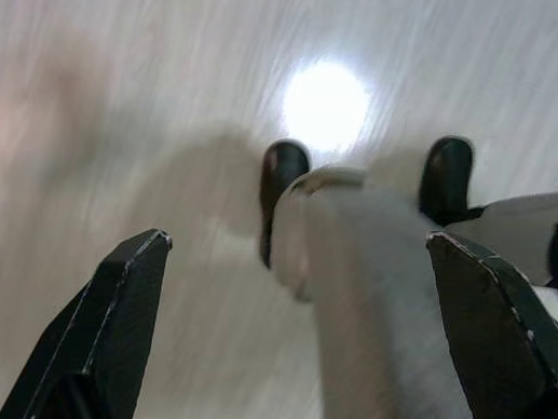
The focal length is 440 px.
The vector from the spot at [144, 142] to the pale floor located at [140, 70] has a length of 9.7 cm.
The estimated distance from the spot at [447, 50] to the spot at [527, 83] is 13.6 cm.
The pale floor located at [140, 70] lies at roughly 59.1 cm from the camera.
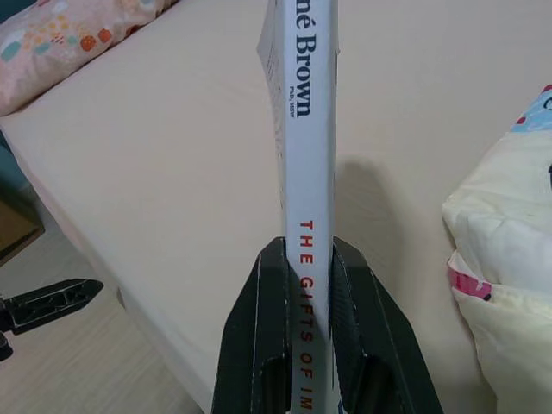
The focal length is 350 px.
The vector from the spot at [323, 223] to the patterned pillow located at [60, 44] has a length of 89.4 cm.
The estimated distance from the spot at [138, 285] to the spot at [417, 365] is 29.9 cm.
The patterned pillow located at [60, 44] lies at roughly 75.2 cm from the camera.
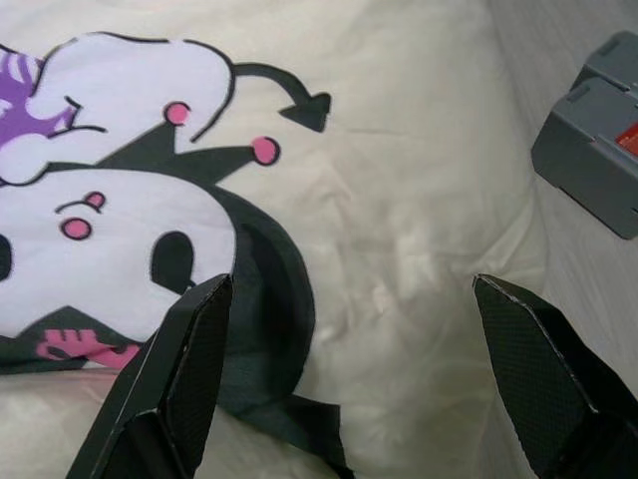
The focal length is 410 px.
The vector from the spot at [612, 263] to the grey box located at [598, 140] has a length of 16.6 cm.
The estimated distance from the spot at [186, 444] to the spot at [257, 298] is 7.4 cm.
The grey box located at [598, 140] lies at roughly 49.6 cm from the camera.
